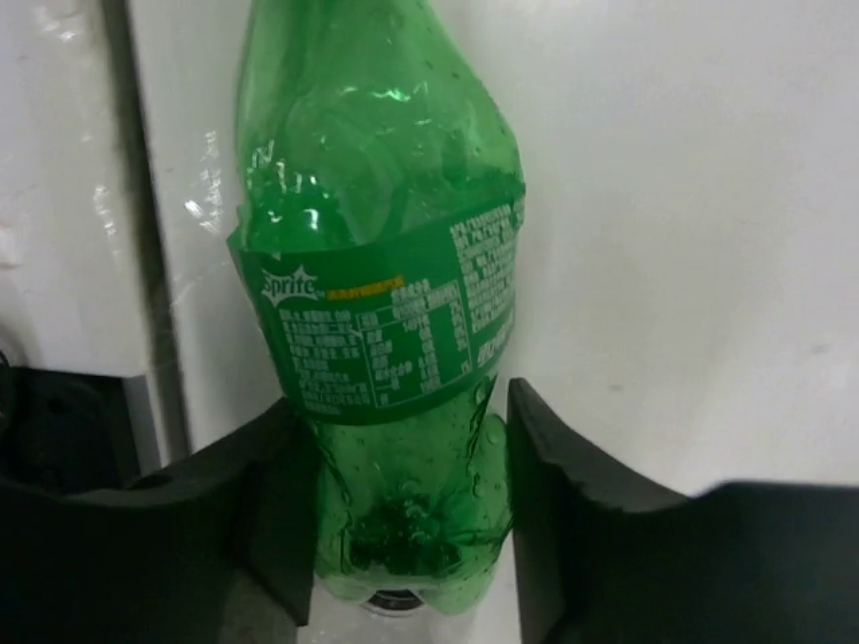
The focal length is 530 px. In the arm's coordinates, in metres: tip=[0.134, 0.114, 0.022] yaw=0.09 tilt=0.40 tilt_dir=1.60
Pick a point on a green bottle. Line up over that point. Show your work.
Green bottle: pixel (373, 240)
Spot straight below the gripper: (420, 385)
Error right in the picture ≈ -0.006 m
Error up in the picture ≈ 0.056 m
Picture right, in the arm's axes = (cos(yaw), sin(yaw)) = (cos(0.09), sin(0.09)) = (0.996, 0.090)
Picture up, in the arm's axes = (-sin(yaw), cos(yaw)) = (-0.090, 0.996)
Move = error right * picture right + error up * picture up = -0.006 * (0.996, 0.090) + 0.056 * (-0.090, 0.996) = (-0.011, 0.055) m
Target = tip + move = (0.134, 0.114) + (-0.011, 0.055) = (0.123, 0.169) m
Distance to move = sqrt((-0.011)^2 + 0.055^2) = 0.056 m
Already lined up (within 0.02 m)? 0.056 >= 0.02, so no
